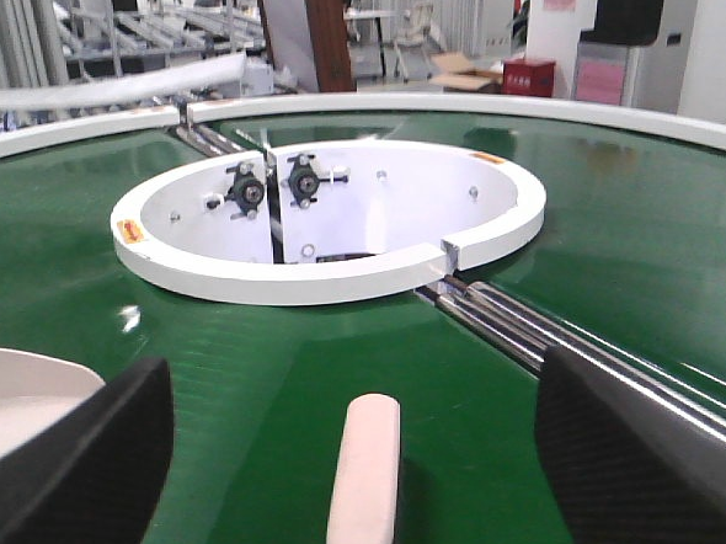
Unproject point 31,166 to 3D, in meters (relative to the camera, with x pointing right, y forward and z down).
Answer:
(-0.668, 1.218, -0.213)

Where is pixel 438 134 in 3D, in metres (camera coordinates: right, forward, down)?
(0.177, 1.408, -0.319)

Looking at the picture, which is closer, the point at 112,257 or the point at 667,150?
the point at 112,257

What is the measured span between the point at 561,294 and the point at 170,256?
45.8 cm

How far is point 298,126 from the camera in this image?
4.984ft

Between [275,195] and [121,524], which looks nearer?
[121,524]

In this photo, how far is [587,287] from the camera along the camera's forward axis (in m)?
0.721

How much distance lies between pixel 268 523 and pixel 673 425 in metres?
0.375

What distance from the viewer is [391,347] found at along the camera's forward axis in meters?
0.608

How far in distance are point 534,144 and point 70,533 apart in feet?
4.382

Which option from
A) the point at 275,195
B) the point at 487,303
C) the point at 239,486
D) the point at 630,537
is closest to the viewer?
the point at 630,537

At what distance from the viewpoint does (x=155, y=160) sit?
1.235m

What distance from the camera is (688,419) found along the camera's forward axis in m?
0.515

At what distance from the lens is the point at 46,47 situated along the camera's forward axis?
2.313m

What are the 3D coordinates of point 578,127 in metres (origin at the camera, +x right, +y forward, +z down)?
(0.501, 1.417, -0.336)

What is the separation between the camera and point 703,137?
1.248 metres

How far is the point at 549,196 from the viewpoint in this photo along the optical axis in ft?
3.312

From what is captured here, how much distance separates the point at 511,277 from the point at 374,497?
438 millimetres

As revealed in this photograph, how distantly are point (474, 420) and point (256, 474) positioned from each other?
180mm

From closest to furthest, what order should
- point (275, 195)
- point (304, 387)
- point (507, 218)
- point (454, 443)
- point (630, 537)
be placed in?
1. point (630, 537)
2. point (454, 443)
3. point (304, 387)
4. point (507, 218)
5. point (275, 195)

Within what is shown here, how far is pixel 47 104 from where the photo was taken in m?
1.856

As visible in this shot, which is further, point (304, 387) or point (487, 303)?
point (487, 303)

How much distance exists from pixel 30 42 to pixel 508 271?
2.252 m
